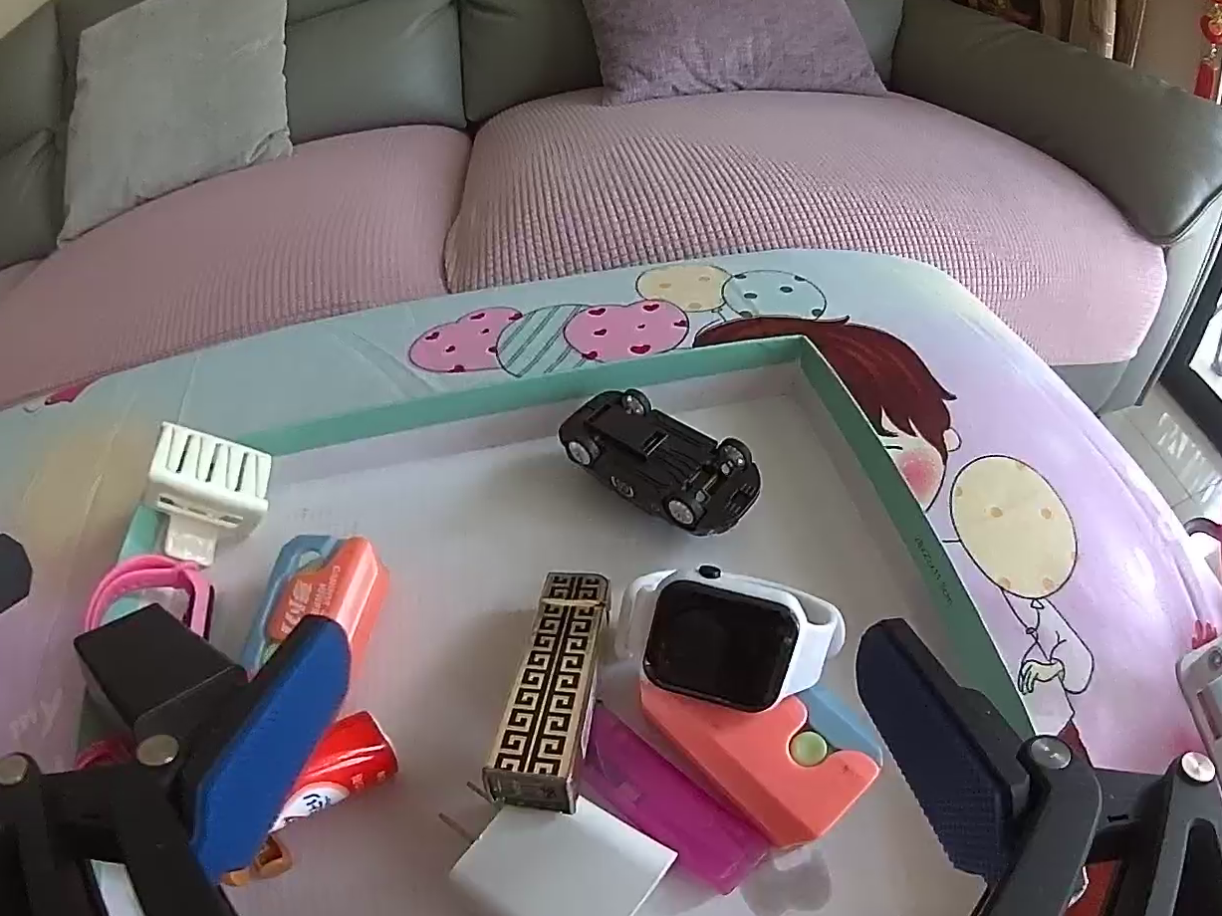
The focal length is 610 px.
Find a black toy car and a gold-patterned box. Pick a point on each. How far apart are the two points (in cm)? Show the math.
Black toy car: at (655, 460), depth ≈ 21.0 cm
Gold-patterned box: at (539, 743), depth ≈ 12.9 cm
Gap in the image plane ≈ 7.1 cm
Depth gap = 21.0 - 12.9 = 8.1 cm
Total distance = sqrt(gap in the image plane^2 + depth gap^2) = sqrt(7.1^2 + 8.1^2) = 10.8 cm
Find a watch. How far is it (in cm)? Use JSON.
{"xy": [716, 635], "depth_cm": 14.3}
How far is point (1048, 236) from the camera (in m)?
0.444
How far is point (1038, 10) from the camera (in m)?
0.699
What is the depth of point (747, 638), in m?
0.141
